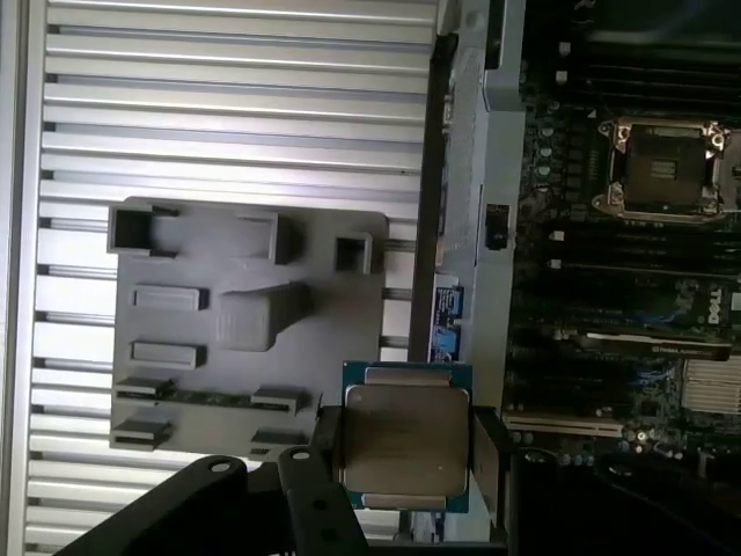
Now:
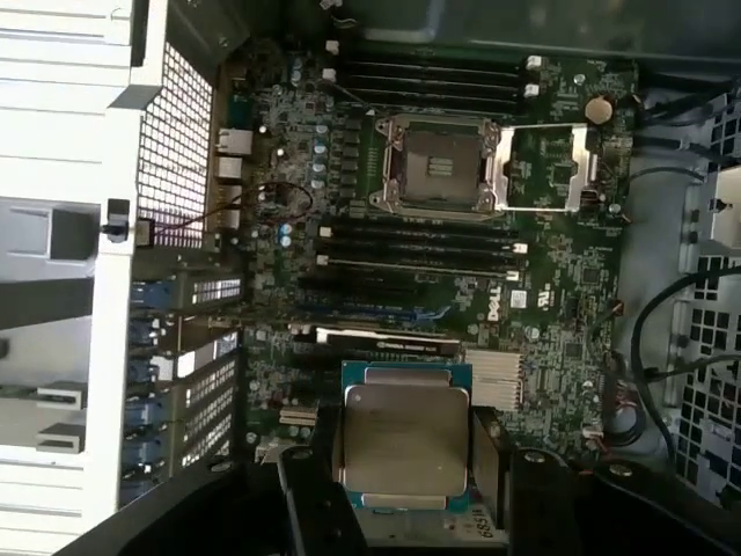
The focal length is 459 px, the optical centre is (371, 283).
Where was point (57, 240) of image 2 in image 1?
[279, 245]
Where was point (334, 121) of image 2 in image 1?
[555, 123]
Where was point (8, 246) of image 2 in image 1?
[208, 251]
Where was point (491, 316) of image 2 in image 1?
[711, 319]
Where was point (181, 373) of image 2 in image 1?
hidden
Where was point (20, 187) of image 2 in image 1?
[217, 191]
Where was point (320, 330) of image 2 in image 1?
[590, 335]
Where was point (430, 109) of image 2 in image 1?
[651, 111]
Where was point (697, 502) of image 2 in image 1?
on the gripper
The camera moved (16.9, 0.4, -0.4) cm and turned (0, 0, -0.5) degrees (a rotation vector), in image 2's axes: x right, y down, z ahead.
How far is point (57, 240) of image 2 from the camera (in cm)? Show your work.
Same point in image 1: (279, 245)
Lens distortion: small
Without the rotation = (279, 245) rotated by (0, 0, 0.5) degrees = (279, 244)
Parallax in x = 279 - 57 = 222 px
Pixels from centre = 279 - 371 = -92 px
Depth = (focal length × move right - pixels from centre × move ahead) / parallax = (459 × 16.9 - (-92) × (-0.4)) / 222 = (7757.1 - 36.8) / 222 = 7720.3 / 222 = 34.8 cm
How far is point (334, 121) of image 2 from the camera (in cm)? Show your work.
Same point in image 1: (555, 123)
Lens distortion: small
Without the rotation = (555, 123) rotated by (0, 0, 0.5) degrees = (556, 125)
Parallax in x = 556 - 334 = 222 px
Pixels from centre = 556 - 371 = 185 px
Depth = (focal length × move right - pixels from centre × move ahead) / parallax = (459 × 16.9 - 185 × (-0.4)) / 222 = (7757.1 - (-74)) / 222 = 7831.1 / 222 = 35.3 cm
